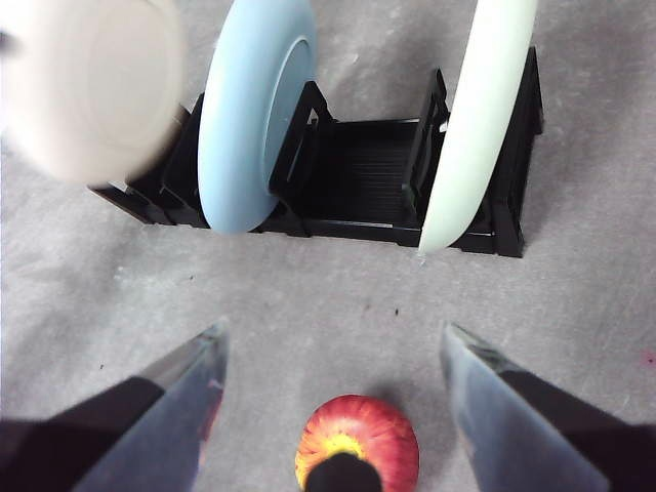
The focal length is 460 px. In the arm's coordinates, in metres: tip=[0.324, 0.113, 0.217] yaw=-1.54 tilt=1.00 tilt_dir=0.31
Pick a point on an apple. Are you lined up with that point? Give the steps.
Apple: pixel (356, 444)
Going straight down, the gripper lands at: (457, 448)
Gap right in the image: about -0.046 m
Gap up in the image: about -0.005 m
Image right, in the arm's axes = (cos(yaw), sin(yaw)) = (cos(-1.54), sin(-1.54)) = (0.031, -1.000)
Image up, in the arm's axes = (-sin(yaw), cos(yaw)) = (1.000, 0.031)
Move = gap right * image right + gap up * image up = -0.046 * (0.031, -1.000) + (-0.005) * (1.000, 0.031) = (-0.006, 0.046) m
Goal = tip + move = (0.324, 0.113) + (-0.006, 0.046) = (0.318, 0.159) m
Distance to move = sqrt((-0.006)^2 + 0.046^2) = 0.046 m
Lined up (within 0.02 m)? 0.046 >= 0.02, so no
